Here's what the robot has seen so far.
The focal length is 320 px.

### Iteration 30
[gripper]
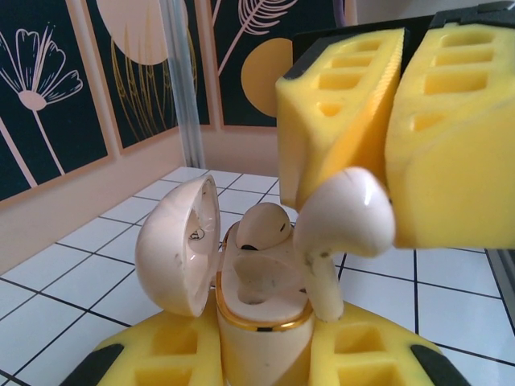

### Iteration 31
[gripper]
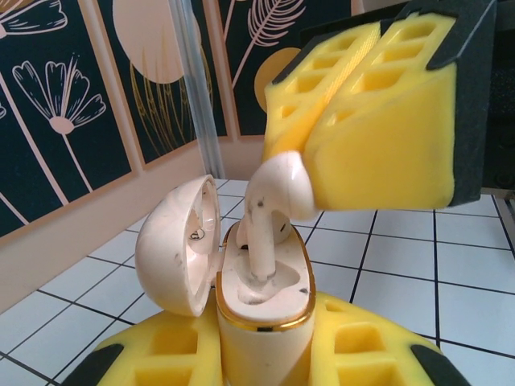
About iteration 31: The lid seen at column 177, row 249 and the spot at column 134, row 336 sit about 23 millimeters from each other.
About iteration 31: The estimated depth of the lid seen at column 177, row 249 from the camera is 73 millimeters.
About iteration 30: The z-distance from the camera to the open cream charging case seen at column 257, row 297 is 70 millimeters.
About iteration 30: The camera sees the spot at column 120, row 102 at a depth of 681 millimeters.
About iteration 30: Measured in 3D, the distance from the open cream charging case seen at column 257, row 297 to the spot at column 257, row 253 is 13 millimeters.
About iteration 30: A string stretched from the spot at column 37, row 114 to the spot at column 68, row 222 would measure 201 millimeters.
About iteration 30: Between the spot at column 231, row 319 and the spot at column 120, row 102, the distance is 717 millimeters.
